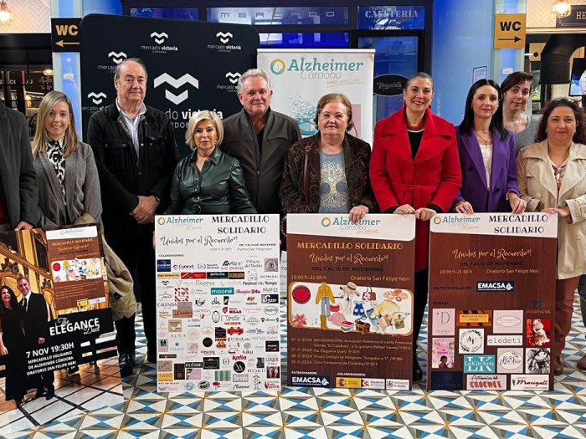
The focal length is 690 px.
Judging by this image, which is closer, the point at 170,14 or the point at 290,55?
the point at 290,55

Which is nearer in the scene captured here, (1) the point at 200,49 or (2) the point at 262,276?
(2) the point at 262,276

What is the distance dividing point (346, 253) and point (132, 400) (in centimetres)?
137

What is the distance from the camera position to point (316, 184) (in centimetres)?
377

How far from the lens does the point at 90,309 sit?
3.46m

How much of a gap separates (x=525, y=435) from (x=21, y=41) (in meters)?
6.85

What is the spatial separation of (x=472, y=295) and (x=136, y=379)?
1.92 m

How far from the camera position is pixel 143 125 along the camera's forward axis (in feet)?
12.7

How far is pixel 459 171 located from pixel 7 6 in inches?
239

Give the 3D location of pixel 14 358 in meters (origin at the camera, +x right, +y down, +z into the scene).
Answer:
(-1.33, 0.67, 3.22)

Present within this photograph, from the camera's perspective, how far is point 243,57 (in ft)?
18.3

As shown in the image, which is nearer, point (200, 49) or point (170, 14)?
point (200, 49)

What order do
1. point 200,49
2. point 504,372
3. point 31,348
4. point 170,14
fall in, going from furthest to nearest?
point 170,14, point 200,49, point 504,372, point 31,348

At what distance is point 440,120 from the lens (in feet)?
12.5

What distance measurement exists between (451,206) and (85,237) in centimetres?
196

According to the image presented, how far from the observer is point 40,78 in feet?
26.3

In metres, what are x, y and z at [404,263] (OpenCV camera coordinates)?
(0.58, 0.23, 3.72)

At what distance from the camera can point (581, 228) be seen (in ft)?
12.8

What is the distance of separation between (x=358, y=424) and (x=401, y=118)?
1.61 meters

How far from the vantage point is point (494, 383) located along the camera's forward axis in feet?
12.6

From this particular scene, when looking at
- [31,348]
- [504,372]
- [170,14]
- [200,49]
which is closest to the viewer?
[31,348]

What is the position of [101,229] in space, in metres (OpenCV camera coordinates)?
(-1.00, 0.05, 3.56)

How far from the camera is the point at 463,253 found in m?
3.74
